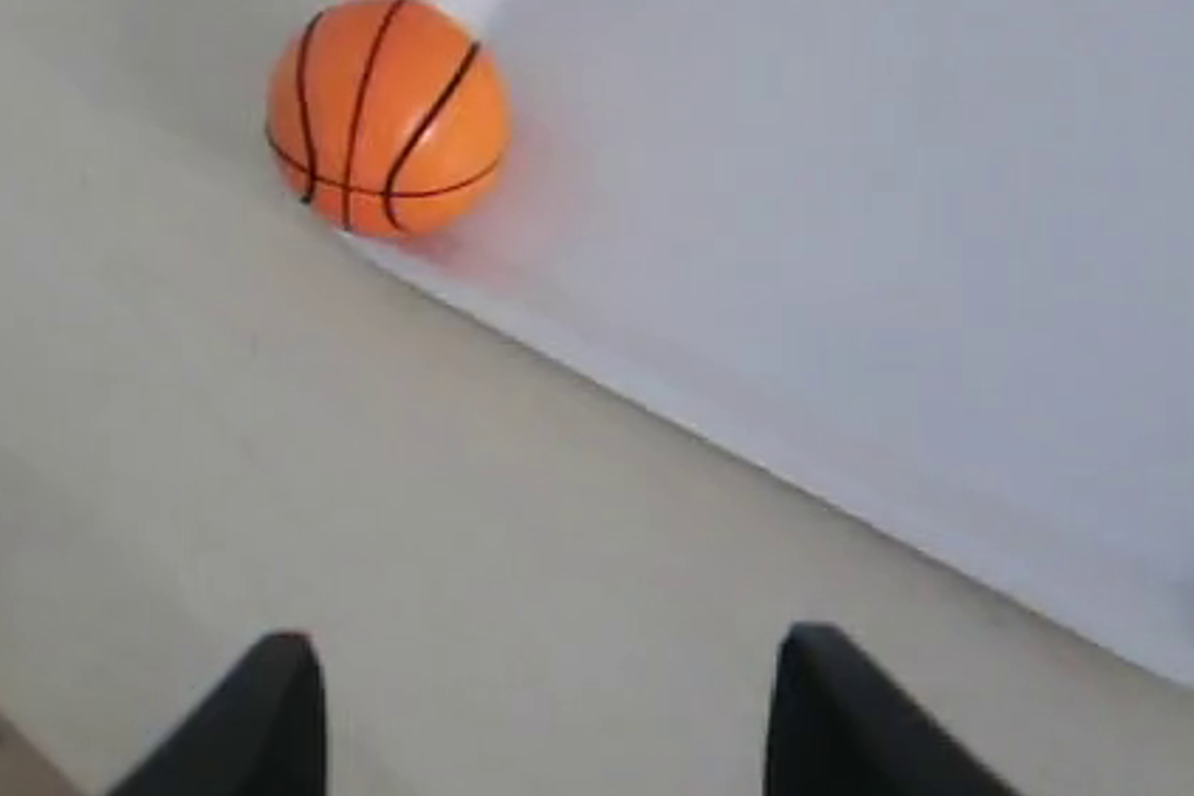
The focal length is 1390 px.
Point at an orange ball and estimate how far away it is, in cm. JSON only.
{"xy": [388, 117], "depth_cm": 31.8}
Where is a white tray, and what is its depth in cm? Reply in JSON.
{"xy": [1009, 165], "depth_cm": 32.6}
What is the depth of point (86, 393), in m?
0.397
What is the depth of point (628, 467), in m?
0.333
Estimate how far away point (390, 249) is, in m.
0.374
